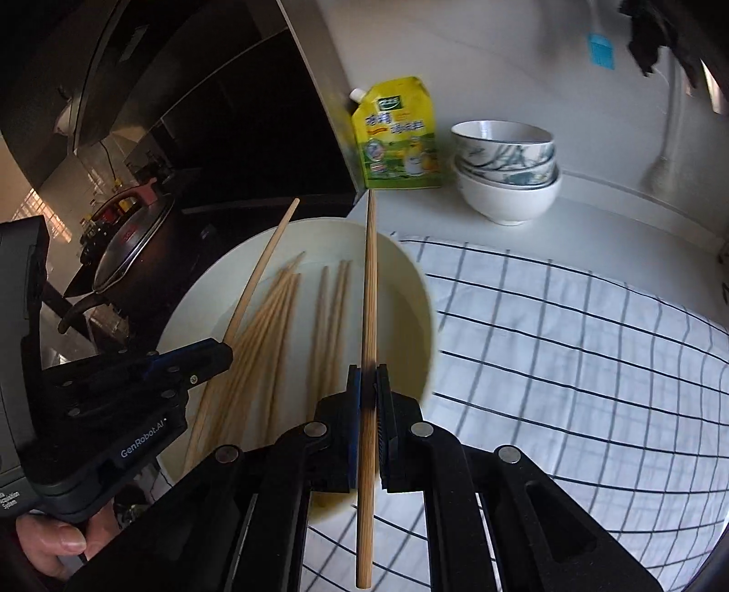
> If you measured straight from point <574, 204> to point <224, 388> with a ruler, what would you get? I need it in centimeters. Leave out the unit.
50.4
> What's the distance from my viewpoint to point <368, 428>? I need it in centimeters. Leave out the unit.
11.0
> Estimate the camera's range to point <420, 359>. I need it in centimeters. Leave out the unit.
22.2
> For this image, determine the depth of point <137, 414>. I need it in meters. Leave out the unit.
0.078
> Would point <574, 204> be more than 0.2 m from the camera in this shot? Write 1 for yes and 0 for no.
1
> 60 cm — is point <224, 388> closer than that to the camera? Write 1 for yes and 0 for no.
1
